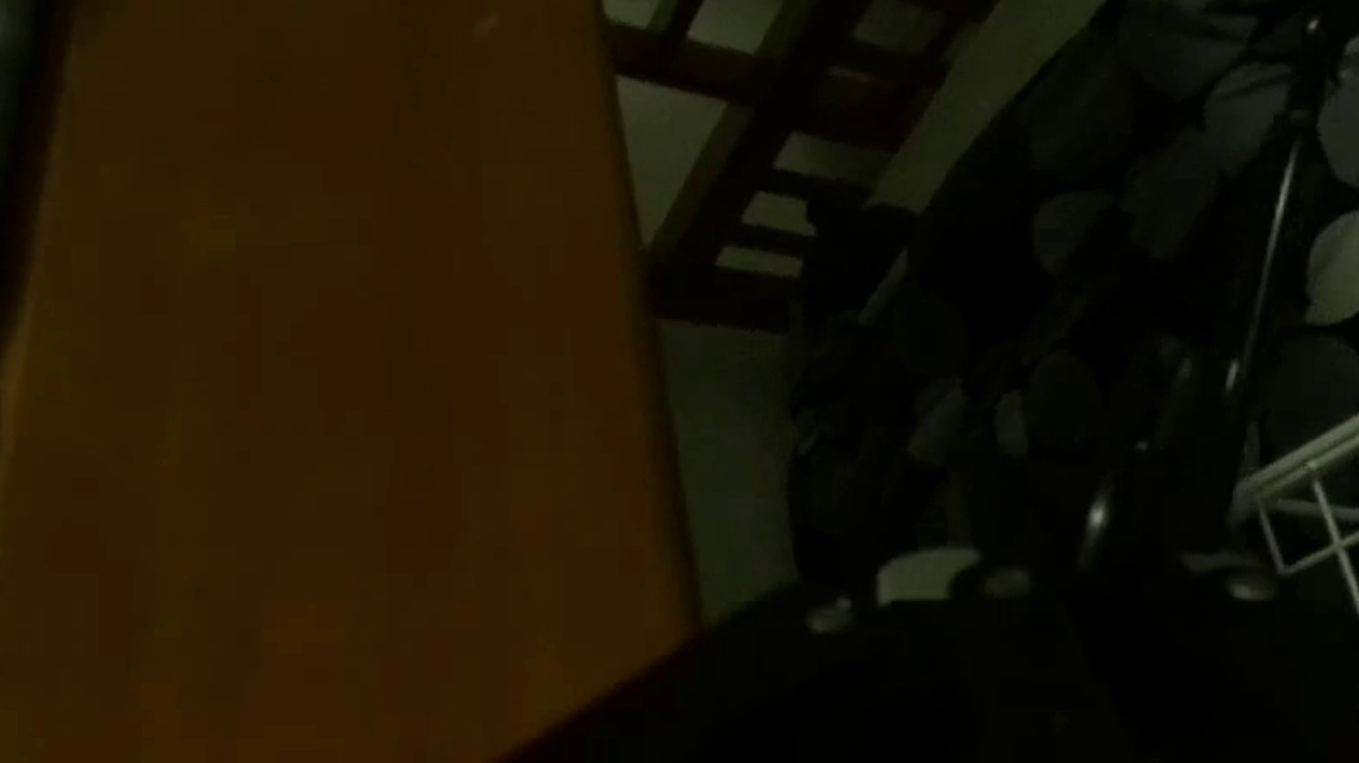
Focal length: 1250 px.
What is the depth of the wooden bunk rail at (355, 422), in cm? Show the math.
True span ≈ 8.9 cm
Opposite edges: (4, 354), (676, 485)
Span in pixels = sqrt((676 - 4)^2 + (485 - 354)^2) = 685 px
Distance = focal length * true span / span in pixels = 1250 * 8.9 / 685 = 16.2 cm
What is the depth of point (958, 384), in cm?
117.4
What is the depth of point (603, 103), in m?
0.229
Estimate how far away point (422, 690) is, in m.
0.155
